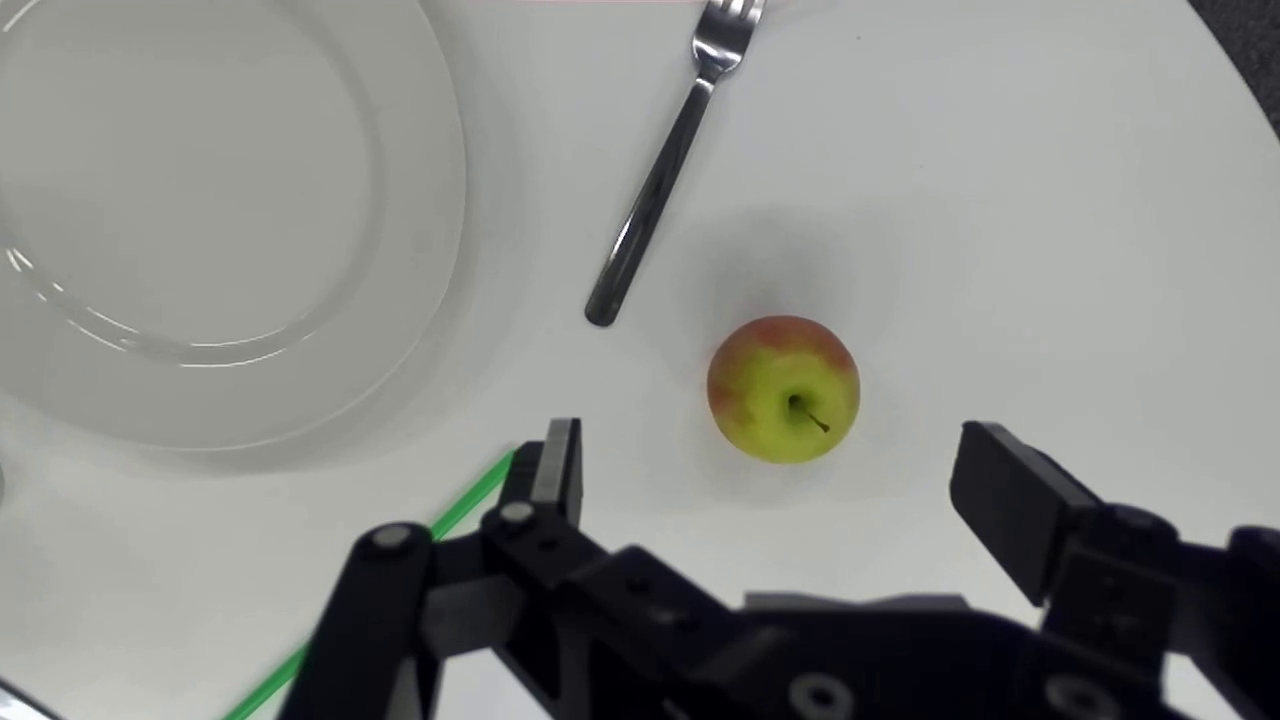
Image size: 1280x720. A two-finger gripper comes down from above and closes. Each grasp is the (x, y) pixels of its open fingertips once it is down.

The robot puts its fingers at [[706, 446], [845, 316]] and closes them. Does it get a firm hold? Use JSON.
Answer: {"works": true}

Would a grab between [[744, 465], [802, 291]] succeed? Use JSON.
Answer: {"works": true}

